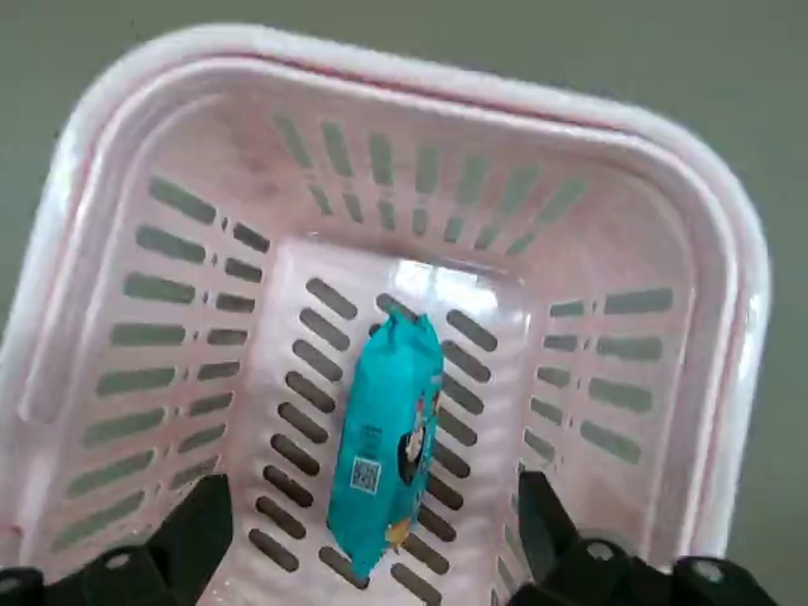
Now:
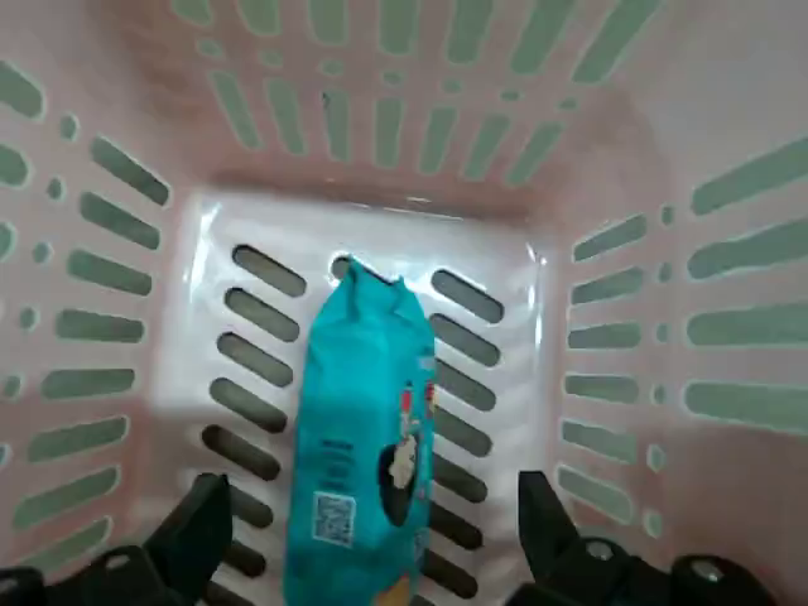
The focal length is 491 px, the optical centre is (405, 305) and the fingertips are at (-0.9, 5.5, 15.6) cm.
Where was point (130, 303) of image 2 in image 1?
[243, 319]
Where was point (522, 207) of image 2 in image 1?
[515, 272]
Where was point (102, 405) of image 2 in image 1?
[222, 384]
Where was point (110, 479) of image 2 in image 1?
[222, 430]
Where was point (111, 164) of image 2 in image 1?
[242, 237]
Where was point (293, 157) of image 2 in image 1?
[355, 225]
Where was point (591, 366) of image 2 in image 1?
[544, 394]
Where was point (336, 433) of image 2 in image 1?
[372, 421]
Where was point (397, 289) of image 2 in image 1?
[422, 326]
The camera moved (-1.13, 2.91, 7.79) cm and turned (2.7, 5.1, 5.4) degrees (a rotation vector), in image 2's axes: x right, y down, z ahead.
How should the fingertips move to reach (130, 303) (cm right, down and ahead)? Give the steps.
In image 1: (243, 319)
Lens distortion: small
With the camera's turn undone = (243, 319) rotated by (-2.7, -5.1, -5.4) degrees = (196, 361)
Shift in x = 196 - 130 = 66 px
Pixels from centre = 196 - 405 = -209 px
Depth = (focal length × move right - pixels from centre × move ahead) / shift = (491 × (-1.13) - (-209) × 7.79) / 66 = (-554.83 - (-1628.11)) / 66 = 1073.28 / 66 = 16.3 cm
Right of the camera = (x - centre x) × depth / focal length = (130 - 405) × 16.3 / 491 = -9.1 cm
Down from the camera = (y - centre y) × depth / focal length = (303 - 305) × 16.3 / 491 = -0.1 cm
From the fingertips = (right, down, depth) - fingertips = (-9.1, -0.1, 16.3) - (-0.9, 5.5, 15.6) = (-8.2, -5.6, 0.7) cm
Between the fingers? no
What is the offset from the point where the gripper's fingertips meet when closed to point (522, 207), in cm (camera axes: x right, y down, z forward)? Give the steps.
In image 1: (515, 272)
Lens distortion: small
With the camera's turn undone = (515, 272) rotated by (-2.7, -5.1, -5.4) degrees = (467, 288)
Shift in y = 288 - 207 = 81 px
Pixels from centre = 288 - 305 = -17 px
Depth = (focal length × move down - pixels from centre × move ahead) / shift = (491 × 2.91 - (-17) × 7.79) / 81 = (1428.81 - (-132.43)) / 81 = 1561.24 / 81 = 19.3 cm
Right of the camera = (x - centre x) × depth / focal length = (522 - 405) × 19.3 / 491 = 4.6 cm
Down from the camera = (y - centre y) × depth / focal length = (207 - 305) × 19.3 / 491 = -3.9 cm
From the fingertips = (right, down, depth) - fingertips = (4.6, -3.9, 19.3) - (-0.9, 5.5, 15.6) = (5.5, -9.4, 3.7) cm
Between the fingers? no
